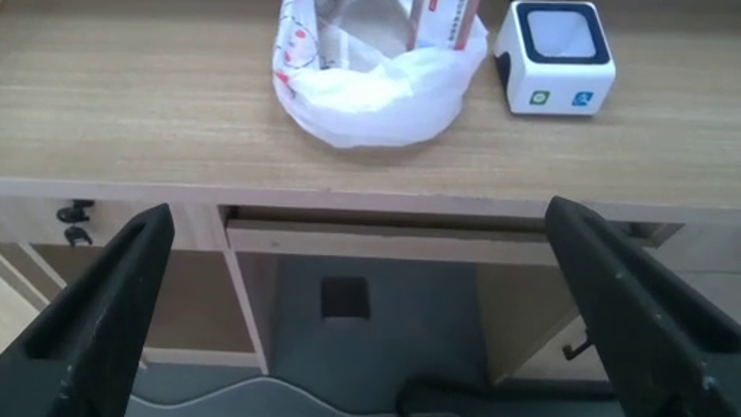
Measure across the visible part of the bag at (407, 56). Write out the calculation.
True size ~ 19.9 cm
Endpoints: (273, 56), (483, 56)
Size in the image = 483 - 273 = 210 px
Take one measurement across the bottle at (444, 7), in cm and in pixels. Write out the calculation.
True size ~ 5.4 cm
Endpoints: (412, 4), (476, 10)
Size in the image = sqrt((476 - 412)**2 + (10 - 4)**2) = 64 px
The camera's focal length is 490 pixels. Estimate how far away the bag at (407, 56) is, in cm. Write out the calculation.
Depth = focal length * true size / size in the image = 490 * 19.9 / 210 = 46.4 cm
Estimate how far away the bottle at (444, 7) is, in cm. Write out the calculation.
Depth = focal length * true size / size in the image = 490 * 5.4 / 64 = 41.3 cm
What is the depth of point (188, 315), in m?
1.022
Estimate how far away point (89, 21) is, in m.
0.604
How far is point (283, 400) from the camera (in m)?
1.057
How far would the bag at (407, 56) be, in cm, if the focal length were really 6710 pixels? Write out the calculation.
Depth = focal length * true size / size in the image = 6710 * 19.9 / 210 = 635.9 cm
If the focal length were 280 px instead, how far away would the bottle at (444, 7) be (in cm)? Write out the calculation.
Depth = focal length * true size / size in the image = 280 * 5.4 / 64 = 23.6 cm
